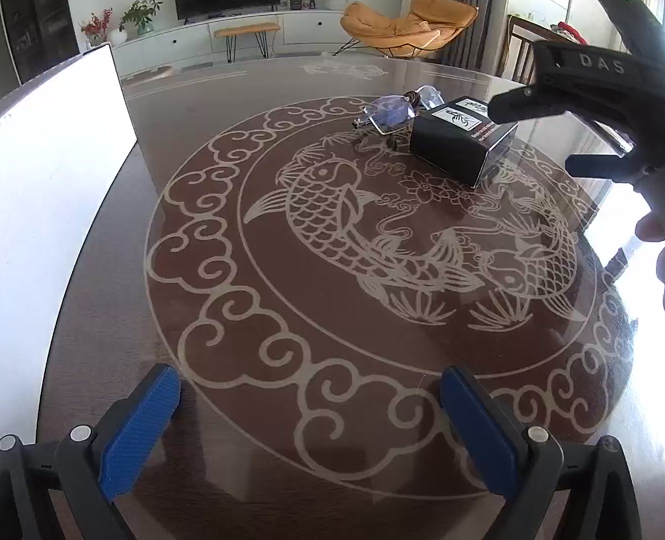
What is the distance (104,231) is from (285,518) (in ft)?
0.593

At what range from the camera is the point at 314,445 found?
0.315 feet

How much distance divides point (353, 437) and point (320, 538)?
4.0cm

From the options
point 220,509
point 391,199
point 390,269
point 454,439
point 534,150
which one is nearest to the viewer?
point 220,509

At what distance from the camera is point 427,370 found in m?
0.115

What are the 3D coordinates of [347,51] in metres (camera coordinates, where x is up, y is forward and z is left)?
(1.607, 1.862, -0.142)

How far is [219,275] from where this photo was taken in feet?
0.450

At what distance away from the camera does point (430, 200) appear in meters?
0.180

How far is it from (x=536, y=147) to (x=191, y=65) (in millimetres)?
2701

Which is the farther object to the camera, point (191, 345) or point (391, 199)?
point (391, 199)

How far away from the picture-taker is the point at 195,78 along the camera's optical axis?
0.328m

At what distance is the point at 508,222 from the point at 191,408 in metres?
0.201

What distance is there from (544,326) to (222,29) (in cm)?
269.6

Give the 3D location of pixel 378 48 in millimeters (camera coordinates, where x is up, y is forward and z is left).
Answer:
(1283, 1446, -296)

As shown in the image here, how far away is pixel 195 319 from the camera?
12.2cm

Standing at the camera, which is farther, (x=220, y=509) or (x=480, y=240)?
(x=480, y=240)

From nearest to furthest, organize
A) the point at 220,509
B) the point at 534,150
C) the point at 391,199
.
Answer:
1. the point at 220,509
2. the point at 391,199
3. the point at 534,150

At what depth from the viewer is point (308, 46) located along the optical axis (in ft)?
6.797

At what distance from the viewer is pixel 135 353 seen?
4.31 inches

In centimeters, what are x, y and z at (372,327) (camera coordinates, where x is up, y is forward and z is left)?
(-2.4, 12.6, -1.7)

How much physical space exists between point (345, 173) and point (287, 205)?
47 mm

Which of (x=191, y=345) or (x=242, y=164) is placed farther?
(x=242, y=164)

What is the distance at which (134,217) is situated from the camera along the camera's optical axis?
6.26 inches
